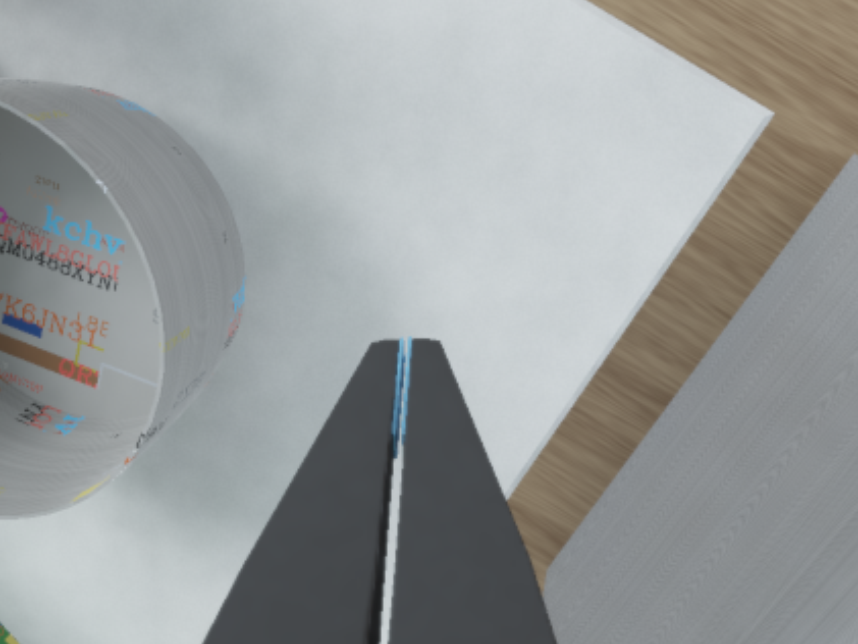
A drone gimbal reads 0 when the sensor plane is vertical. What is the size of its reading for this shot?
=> 67°
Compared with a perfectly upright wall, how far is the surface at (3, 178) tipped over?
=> 90°
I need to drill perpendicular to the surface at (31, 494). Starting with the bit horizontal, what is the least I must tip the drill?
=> 1°
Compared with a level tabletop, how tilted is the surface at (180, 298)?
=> 89°
